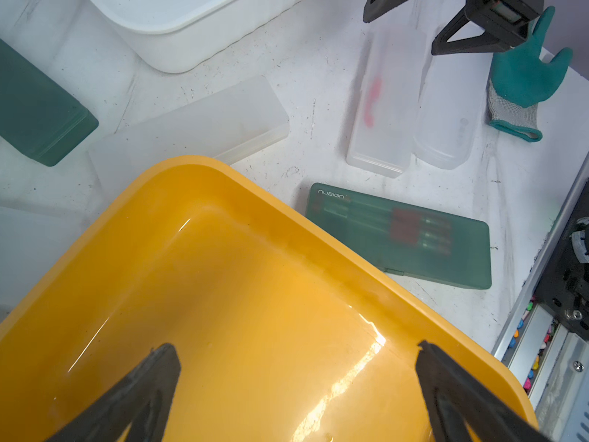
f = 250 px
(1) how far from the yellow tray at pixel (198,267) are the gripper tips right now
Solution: around 18.0 centimeters
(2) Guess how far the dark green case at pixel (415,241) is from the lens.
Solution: around 25.9 centimeters
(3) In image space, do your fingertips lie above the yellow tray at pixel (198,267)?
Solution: no
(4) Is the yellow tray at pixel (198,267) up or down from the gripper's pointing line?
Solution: down
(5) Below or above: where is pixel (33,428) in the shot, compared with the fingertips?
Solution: below
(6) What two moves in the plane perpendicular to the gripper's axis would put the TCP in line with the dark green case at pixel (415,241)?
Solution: right 11.7 centimeters and down 5.0 centimeters
